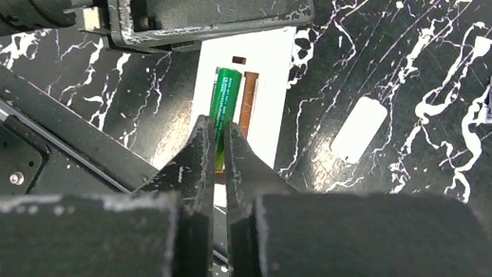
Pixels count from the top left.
Q: Still short of the green battery after the jaws advance 3cm straight ahead?
a) No
b) Yes
A: a
